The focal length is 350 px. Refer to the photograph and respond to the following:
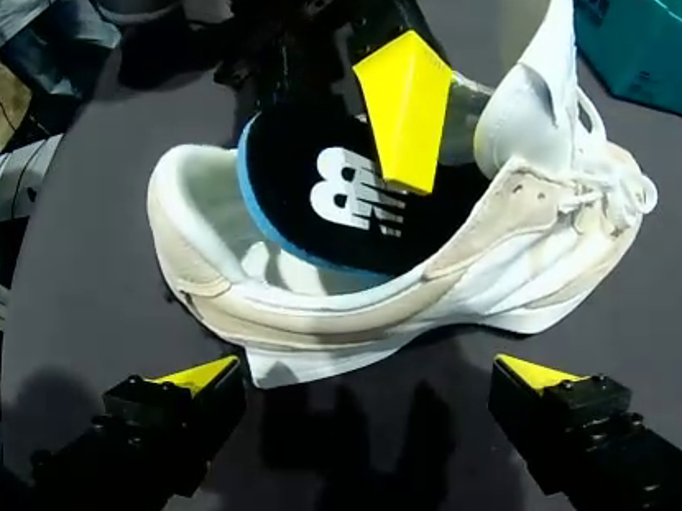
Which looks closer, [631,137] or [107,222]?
[107,222]

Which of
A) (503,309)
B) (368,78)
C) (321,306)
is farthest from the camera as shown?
(503,309)

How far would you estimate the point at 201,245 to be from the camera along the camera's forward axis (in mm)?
93

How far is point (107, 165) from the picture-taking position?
24.5 cm

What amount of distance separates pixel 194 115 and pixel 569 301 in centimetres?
31.0

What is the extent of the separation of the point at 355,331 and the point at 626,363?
0.204m

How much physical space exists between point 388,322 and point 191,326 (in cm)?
13.0

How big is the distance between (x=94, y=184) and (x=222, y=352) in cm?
18.8

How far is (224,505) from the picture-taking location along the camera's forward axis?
0.495 feet

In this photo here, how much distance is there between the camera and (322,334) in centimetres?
12.0

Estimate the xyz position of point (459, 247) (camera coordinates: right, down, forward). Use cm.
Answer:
(3.9, -0.3, 11.1)

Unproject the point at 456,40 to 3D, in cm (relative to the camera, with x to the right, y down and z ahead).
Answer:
(12.0, -23.1, 30.7)

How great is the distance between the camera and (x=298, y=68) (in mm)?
127

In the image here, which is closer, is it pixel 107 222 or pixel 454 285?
pixel 454 285

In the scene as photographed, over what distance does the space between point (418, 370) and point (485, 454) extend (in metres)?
0.065

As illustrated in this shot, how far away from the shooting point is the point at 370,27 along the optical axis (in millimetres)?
88

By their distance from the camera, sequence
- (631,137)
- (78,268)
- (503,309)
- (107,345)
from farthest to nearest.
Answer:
1. (631,137)
2. (78,268)
3. (107,345)
4. (503,309)

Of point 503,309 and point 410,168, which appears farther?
point 503,309

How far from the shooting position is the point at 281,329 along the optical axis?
116 millimetres

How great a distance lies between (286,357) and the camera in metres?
0.166

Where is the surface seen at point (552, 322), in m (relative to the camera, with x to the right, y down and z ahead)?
(0.125, 0.042, 0.177)

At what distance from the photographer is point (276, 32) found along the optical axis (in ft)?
0.413

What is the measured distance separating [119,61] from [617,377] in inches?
22.60
